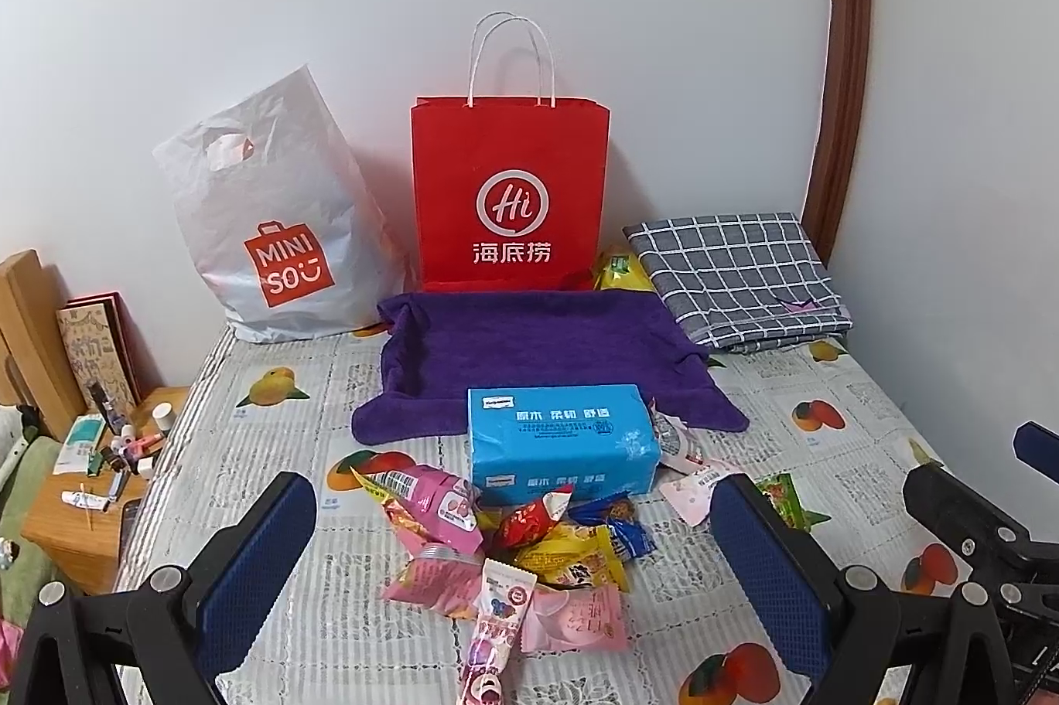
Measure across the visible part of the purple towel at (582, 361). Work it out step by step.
Actual span ≈ 34.9 cm
Endpoints: (381, 369), (705, 357)
Span in pixels = √((705 − 381)² + (369 − 357)²) = 324 px
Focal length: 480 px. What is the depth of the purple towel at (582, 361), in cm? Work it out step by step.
Depth = focal length × actual span ÷ span in pixels = 480 × 34.9 ÷ 324 = 51.7 cm
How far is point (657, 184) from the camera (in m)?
0.691
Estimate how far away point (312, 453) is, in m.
0.415
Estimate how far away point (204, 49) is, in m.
0.462
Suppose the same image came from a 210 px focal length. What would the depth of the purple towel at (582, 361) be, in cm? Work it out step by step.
Depth = focal length × actual span ÷ span in pixels = 210 × 34.9 ÷ 324 = 22.6 cm
